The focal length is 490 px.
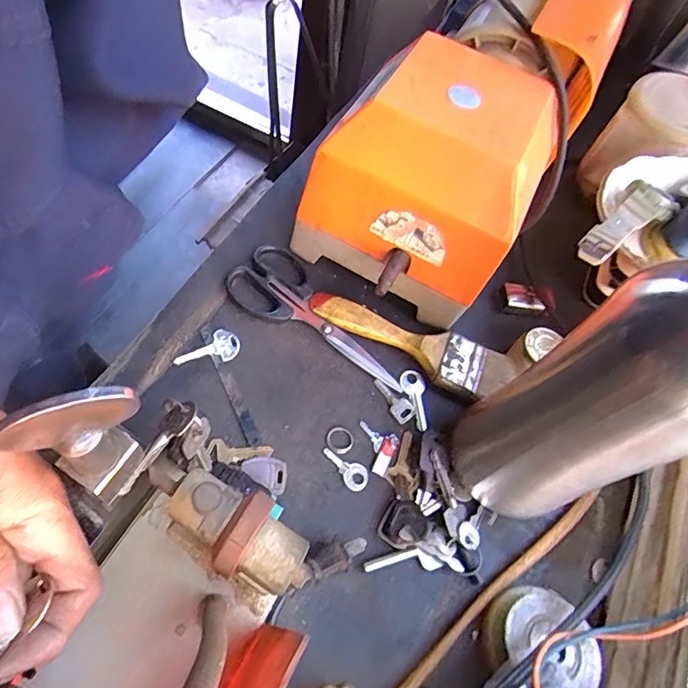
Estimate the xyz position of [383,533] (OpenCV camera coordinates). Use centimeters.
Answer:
(2.5, 13.1, 36.3)

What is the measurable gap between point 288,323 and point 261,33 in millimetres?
1883

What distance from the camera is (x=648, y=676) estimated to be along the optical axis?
1.048 feet

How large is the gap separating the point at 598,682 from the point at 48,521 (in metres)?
0.323

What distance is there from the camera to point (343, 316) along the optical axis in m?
0.415

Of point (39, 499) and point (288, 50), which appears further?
point (288, 50)

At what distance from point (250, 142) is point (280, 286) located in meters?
1.176

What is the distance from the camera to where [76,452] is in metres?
0.179

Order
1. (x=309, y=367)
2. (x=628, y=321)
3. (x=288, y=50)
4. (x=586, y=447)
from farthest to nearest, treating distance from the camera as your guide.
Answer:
(x=288, y=50), (x=309, y=367), (x=586, y=447), (x=628, y=321)

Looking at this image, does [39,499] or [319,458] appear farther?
[319,458]

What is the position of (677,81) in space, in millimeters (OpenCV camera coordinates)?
(353, -283, 557)

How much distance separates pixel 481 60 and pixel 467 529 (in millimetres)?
345

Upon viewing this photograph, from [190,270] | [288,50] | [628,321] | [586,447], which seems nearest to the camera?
[628,321]

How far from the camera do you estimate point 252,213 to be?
0.457m

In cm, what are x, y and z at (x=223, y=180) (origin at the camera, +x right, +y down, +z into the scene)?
(-36.5, -49.6, 142.6)

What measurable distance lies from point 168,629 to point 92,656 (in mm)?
41

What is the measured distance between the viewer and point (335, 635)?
32.7 centimetres

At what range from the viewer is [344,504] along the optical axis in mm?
367

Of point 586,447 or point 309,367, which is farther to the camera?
point 309,367

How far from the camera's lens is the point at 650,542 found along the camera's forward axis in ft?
1.179

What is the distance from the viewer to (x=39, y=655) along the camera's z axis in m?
0.198

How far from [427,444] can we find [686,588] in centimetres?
16.4

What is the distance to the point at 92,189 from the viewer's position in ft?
0.716
